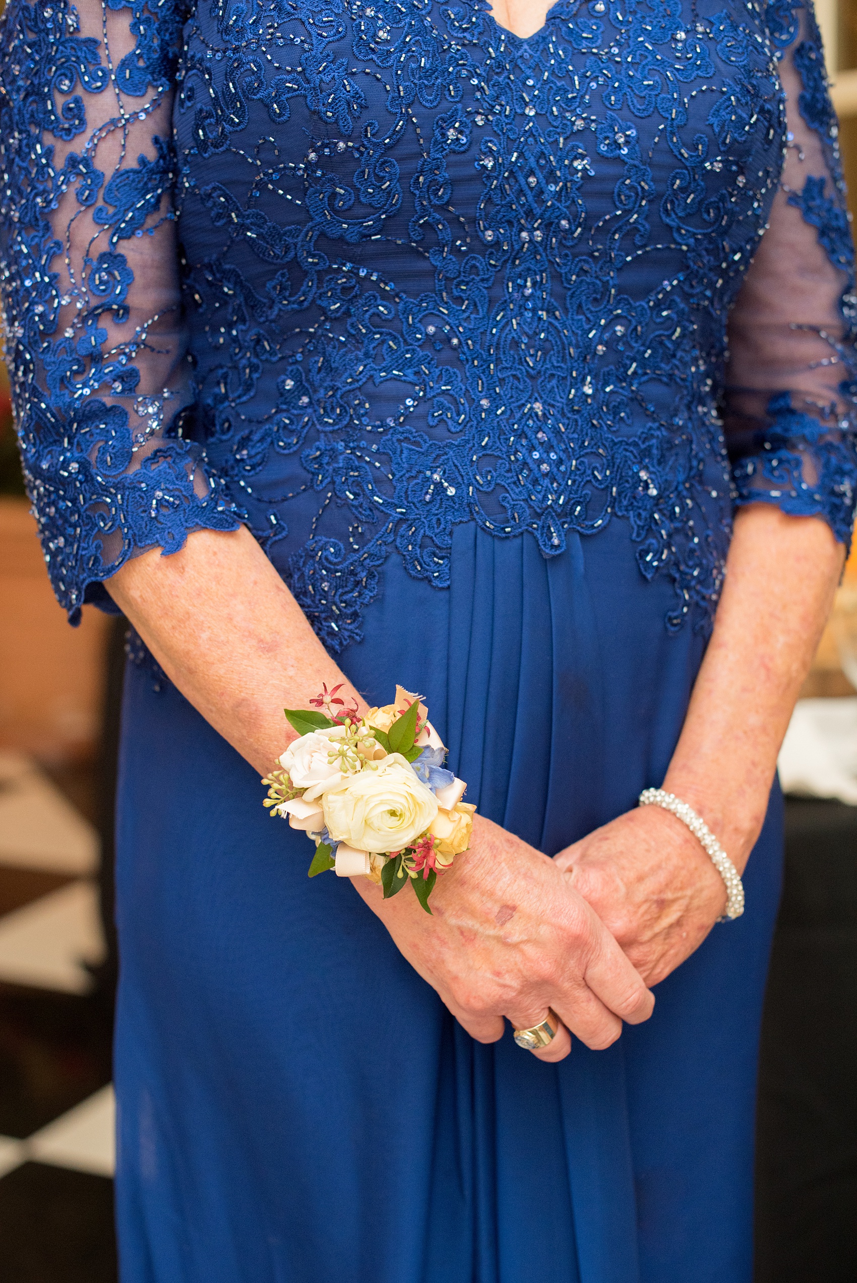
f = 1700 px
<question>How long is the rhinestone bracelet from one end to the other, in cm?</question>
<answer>7.0 cm</answer>
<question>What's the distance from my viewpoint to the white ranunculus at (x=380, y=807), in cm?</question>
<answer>66.8 cm</answer>
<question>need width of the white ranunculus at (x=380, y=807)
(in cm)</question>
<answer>4.4 cm</answer>
